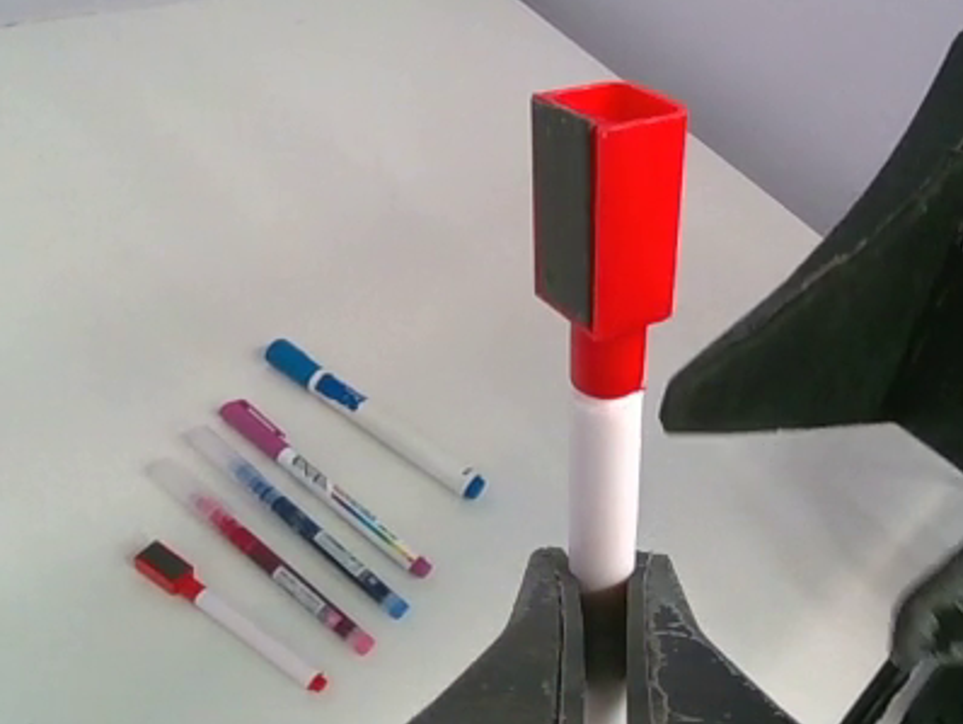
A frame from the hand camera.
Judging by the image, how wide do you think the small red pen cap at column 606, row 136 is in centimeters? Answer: 1.5 centimeters
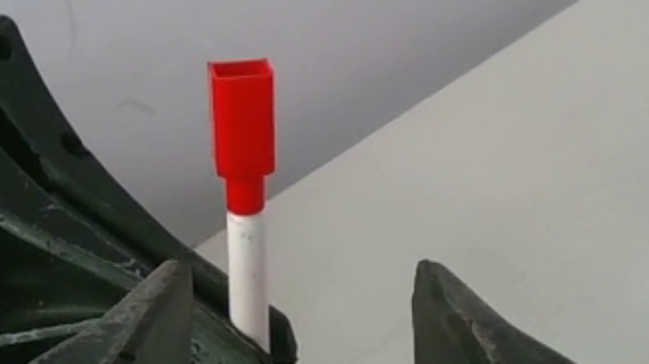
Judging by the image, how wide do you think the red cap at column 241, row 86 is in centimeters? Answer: 1.3 centimeters
